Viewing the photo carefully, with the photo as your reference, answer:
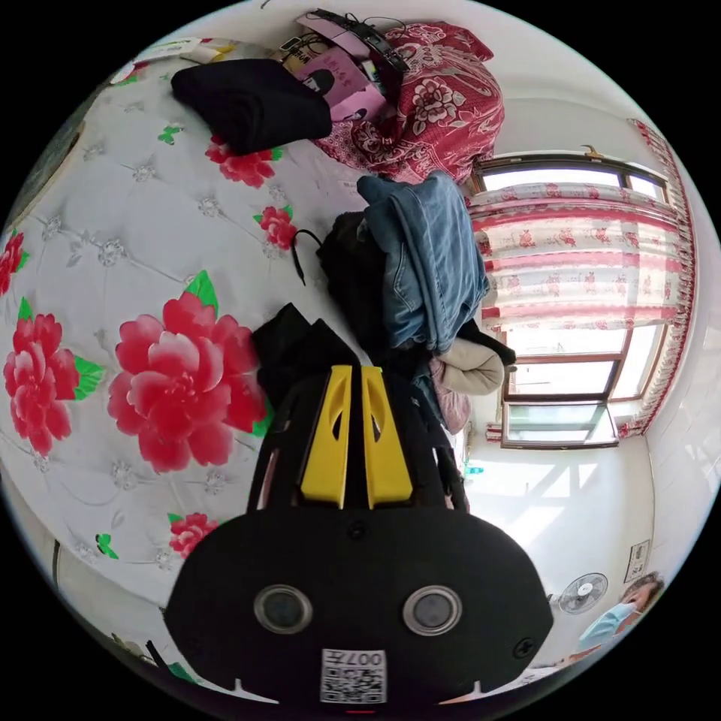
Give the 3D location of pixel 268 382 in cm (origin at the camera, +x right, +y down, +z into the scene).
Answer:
(-11.1, 2.2, 23.7)

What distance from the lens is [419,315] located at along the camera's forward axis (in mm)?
333

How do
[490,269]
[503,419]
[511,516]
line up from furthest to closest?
[503,419], [511,516], [490,269]

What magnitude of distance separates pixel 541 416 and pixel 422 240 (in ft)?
8.458

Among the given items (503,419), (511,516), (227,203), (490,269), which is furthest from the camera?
(503,419)

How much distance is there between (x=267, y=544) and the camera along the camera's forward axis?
0.040 m

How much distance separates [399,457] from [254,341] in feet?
0.728

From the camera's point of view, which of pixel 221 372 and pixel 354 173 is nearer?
pixel 221 372

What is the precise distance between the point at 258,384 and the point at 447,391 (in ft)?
1.515

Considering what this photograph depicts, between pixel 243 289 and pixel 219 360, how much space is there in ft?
0.290

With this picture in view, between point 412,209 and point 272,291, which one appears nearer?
point 412,209

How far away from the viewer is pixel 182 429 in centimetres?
15.8

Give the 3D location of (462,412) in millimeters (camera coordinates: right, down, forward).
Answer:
(301, 145, 582)

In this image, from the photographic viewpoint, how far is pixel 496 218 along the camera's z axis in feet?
2.921

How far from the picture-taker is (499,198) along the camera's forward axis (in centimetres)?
81.9

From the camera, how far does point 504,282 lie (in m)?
1.146

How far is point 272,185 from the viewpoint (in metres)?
0.236

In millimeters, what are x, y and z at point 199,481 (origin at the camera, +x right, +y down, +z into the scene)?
(-173, 125, 163)

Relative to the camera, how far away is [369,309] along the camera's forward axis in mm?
334

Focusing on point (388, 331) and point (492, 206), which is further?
point (492, 206)

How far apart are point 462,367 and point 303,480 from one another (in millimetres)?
531

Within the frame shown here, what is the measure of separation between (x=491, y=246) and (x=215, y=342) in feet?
4.809

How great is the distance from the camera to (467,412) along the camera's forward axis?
0.600 meters
